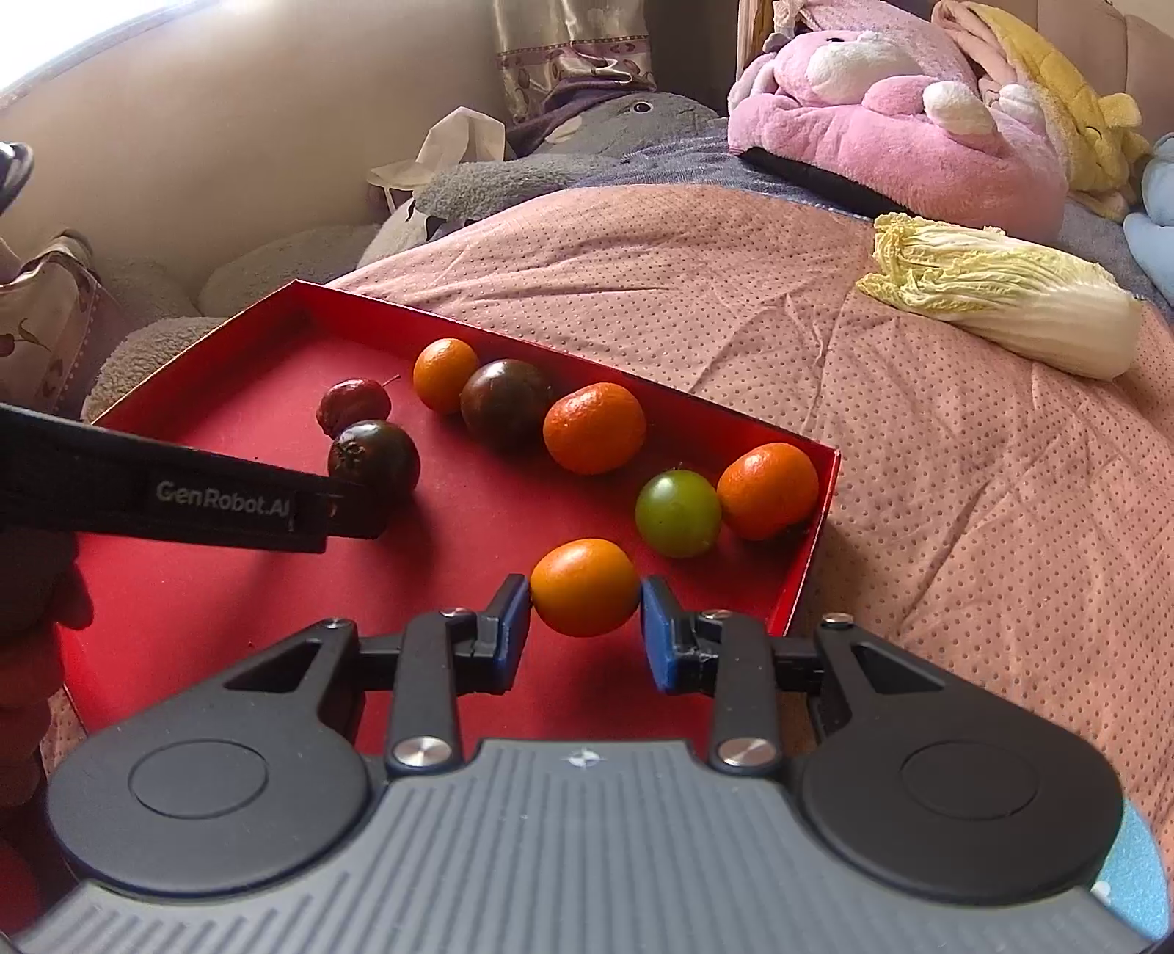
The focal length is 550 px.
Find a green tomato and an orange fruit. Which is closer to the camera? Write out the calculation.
Green tomato: pixel (677, 512), depth ≈ 18.5 cm
Orange fruit: pixel (585, 588), depth ≈ 13.2 cm
Compare the depths: 13.2 < 18.5
Closer to the camera: orange fruit
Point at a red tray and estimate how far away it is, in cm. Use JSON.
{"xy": [243, 346], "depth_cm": 29.1}
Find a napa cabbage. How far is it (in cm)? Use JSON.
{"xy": [1013, 301], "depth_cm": 25.4}
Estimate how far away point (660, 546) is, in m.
0.189
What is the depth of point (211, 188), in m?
0.834
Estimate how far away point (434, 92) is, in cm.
113.2
